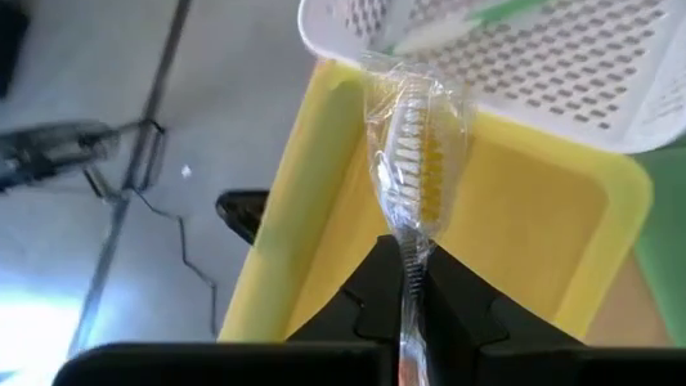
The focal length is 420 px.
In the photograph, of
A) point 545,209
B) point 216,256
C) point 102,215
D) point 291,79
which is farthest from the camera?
point 102,215

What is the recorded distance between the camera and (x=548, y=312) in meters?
0.241

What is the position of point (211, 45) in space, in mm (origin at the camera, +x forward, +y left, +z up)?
(1560, 481, 543)

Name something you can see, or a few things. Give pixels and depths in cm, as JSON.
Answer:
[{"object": "yellow toothbrush", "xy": [412, 164], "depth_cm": 10.1}]

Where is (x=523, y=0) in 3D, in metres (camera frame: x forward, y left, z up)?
(0.251, -0.112, 0.120)

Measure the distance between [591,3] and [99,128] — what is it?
1.583 meters

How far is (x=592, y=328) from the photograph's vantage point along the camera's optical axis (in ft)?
0.756

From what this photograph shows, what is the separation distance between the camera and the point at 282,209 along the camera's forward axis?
0.945ft

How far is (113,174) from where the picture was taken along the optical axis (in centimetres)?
178.5

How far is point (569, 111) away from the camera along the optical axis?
24.1 cm

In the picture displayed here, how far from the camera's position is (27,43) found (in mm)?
2151

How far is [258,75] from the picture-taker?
4.759 ft

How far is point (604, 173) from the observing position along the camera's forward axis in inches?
8.82

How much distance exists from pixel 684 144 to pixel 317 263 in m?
0.240

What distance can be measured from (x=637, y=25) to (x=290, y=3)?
1335mm

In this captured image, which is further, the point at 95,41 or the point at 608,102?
the point at 95,41

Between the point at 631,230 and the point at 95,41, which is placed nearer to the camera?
the point at 631,230

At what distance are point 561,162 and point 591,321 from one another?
0.094 metres
